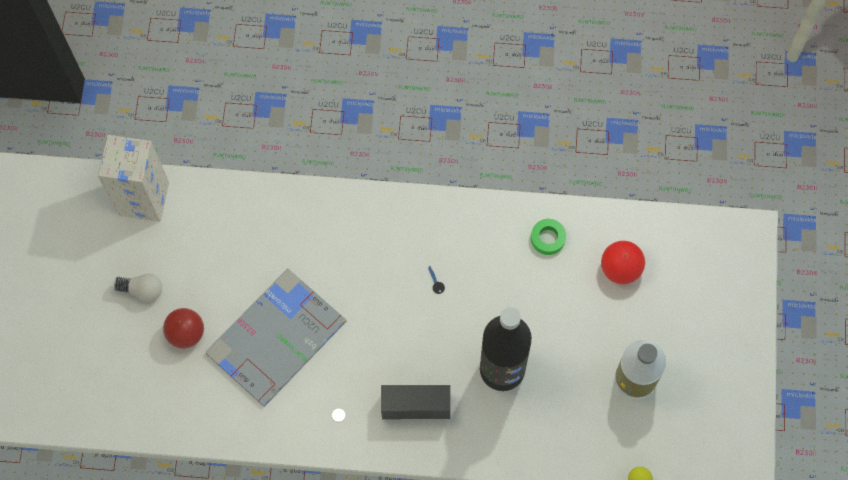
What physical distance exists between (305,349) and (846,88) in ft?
5.391

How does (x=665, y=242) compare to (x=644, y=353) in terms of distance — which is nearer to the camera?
(x=644, y=353)

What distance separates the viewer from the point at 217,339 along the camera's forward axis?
2.666 metres

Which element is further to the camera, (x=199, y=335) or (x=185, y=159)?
(x=185, y=159)

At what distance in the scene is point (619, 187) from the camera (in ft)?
11.835

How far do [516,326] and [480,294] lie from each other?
325mm

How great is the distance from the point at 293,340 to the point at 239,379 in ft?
0.360

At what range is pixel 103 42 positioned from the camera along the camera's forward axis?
12.261 feet

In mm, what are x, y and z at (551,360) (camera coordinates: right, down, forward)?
(212, 200, 2661)

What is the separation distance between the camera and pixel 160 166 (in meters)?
2.688

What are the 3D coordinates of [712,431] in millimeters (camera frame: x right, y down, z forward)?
(472, 313, 2619)

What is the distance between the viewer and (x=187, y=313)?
8.638 ft

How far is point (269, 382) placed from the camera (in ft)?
8.665

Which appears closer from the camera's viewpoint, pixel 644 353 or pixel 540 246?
pixel 644 353

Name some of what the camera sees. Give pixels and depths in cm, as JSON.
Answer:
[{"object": "bottle", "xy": [640, 369], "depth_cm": 251.8}, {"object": "box", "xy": [133, 177], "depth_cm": 257.6}]

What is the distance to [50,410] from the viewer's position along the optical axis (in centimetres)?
263.8

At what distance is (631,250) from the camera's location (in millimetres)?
2655

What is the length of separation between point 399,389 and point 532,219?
15.39 inches
